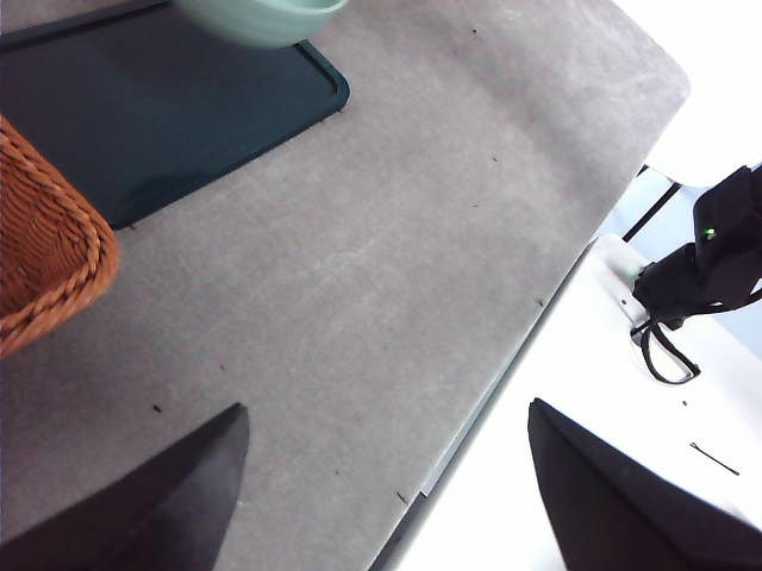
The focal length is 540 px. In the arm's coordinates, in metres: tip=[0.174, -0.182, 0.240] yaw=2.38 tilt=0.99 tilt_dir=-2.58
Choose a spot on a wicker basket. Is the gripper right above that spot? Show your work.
Wicker basket: at (60, 250)
Going straight down, the gripper lands at: (249, 550)
Error right in the picture: about -0.126 m
Error up in the picture: about 0.132 m
Picture right, in the arm's axes = (cos(yaw), sin(yaw)) = (cos(2.38), sin(2.38)) = (-0.724, 0.690)
Picture up, in the arm's axes = (-sin(yaw), cos(yaw)) = (-0.690, -0.724)
Move = error right * picture right + error up * picture up = -0.126 * (-0.724, 0.690) + 0.132 * (-0.690, -0.724) = (0.000, -0.183) m
New position = tip + move = (0.174, -0.182) + (0.000, -0.183) = (0.174, -0.365) m
Length of the move = sqrt(0.000^2 + (-0.183)^2) = 0.183 m
Lined up (within 0.02 m)? 0.183 >= 0.02, so no
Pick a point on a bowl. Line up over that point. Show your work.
Bowl: at (268, 24)
Going straight down, the gripper lands at: (249, 550)
Error right in the picture: about -0.047 m (as if seen from straight overhead; perspective puts the point's pixel right of the landing spot)
Error up in the picture: about 0.262 m
Picture right, in the arm's axes = (cos(yaw), sin(yaw)) = (cos(2.38), sin(2.38)) = (-0.724, 0.690)
Picture up, in the arm's axes = (-sin(yaw), cos(yaw)) = (-0.690, -0.724)
Move = error right * picture right + error up * picture up = -0.047 * (-0.724, 0.690) + 0.262 * (-0.690, -0.724) = (-0.147, -0.222) m
New position = tip + move = (0.174, -0.182) + (-0.147, -0.222) = (0.027, -0.404) m
Length of the move = sqrt((-0.147)^2 + (-0.222)^2) = 0.266 m
Lined up before moving (within 0.02 m)? 0.266 >= 0.02, so no
